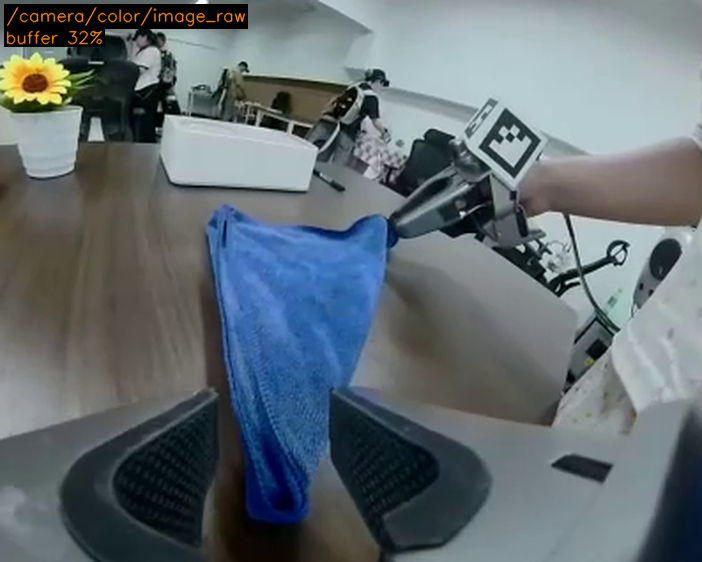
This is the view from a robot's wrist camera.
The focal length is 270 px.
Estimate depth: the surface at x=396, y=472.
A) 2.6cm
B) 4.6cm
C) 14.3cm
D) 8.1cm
D
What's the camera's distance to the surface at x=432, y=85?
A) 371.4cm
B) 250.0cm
B
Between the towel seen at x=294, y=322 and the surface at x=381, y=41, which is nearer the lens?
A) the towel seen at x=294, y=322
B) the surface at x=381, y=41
A
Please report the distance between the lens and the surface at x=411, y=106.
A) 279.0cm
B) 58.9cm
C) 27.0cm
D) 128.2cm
A
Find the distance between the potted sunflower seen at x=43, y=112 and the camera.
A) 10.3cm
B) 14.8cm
B
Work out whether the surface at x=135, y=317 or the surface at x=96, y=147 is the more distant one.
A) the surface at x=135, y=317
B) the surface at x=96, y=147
B
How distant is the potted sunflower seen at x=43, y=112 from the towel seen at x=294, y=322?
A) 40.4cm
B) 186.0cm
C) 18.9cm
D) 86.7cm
A
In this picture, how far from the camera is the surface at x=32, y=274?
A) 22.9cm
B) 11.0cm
B
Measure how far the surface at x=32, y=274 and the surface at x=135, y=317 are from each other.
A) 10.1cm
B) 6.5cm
A
